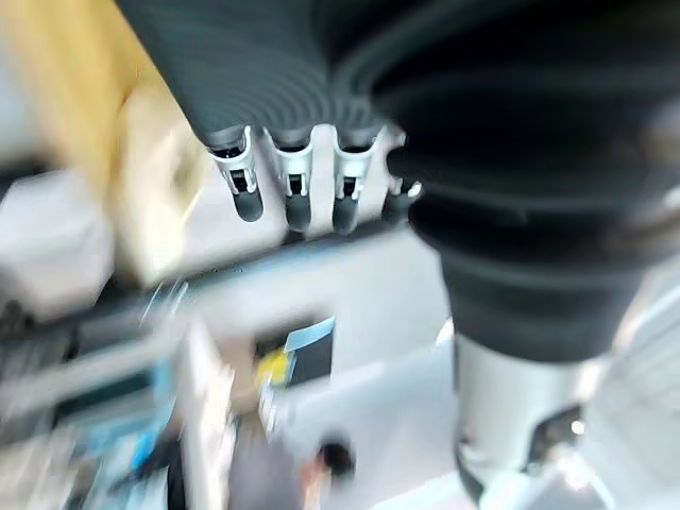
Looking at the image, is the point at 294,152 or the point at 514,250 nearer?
the point at 514,250

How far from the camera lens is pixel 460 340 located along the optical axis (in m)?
0.15

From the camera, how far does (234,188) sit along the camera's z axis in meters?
0.15

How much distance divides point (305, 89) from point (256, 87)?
1.2 centimetres

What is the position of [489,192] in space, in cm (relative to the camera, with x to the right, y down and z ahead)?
(2.7, -1.6, 6.3)

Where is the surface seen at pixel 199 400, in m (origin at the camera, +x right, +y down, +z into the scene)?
(-0.421, 0.352, 0.953)

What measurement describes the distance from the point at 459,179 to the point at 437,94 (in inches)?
0.64

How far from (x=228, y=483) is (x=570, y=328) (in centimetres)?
108.9

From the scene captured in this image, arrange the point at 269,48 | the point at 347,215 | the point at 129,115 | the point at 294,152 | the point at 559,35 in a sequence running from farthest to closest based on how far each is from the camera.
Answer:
the point at 129,115, the point at 347,215, the point at 294,152, the point at 269,48, the point at 559,35

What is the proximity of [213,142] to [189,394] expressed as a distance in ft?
3.40

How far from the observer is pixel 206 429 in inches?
35.42

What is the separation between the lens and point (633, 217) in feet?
0.20

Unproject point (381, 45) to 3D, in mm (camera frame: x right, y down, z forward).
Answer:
(6, -40, 58)

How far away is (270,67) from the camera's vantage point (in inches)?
2.82

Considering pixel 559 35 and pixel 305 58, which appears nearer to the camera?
pixel 559 35

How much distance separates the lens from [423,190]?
8.3cm

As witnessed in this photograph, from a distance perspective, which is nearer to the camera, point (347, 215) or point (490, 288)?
point (490, 288)

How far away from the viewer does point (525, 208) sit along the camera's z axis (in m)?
0.06

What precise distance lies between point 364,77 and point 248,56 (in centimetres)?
2.5

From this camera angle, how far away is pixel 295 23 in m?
0.06

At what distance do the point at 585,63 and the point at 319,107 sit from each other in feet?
0.18

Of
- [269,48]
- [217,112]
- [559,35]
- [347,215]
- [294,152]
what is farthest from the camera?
[347,215]

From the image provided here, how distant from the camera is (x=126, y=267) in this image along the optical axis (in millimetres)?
290
